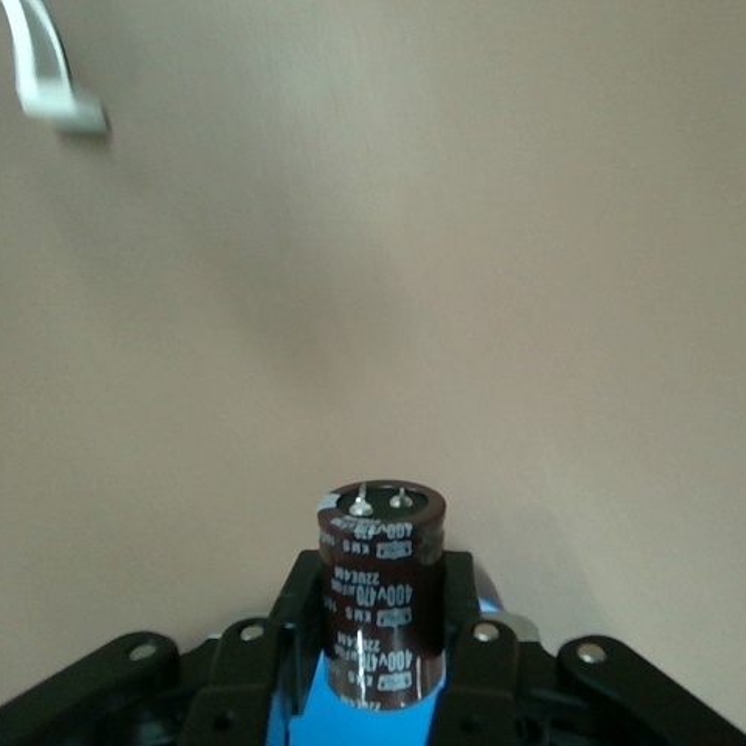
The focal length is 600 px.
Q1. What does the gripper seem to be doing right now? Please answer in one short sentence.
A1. It is holding a capacitor between its jaws above a plain beige surface.

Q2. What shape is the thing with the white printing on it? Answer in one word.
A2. Cylinder

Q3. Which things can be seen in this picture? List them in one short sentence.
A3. There is a dark brown capacitor, a black gripper with some blue parts, and a partly visible pale curved object on a beige surface.

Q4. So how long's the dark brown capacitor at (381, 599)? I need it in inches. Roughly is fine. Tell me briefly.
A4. End to end, the dark brown capacitor at (381, 599) spans about 2 inches.

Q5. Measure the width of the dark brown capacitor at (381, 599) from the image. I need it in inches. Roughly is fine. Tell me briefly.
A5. For the dark brown capacitor at (381, 599), the width is 1 inch.

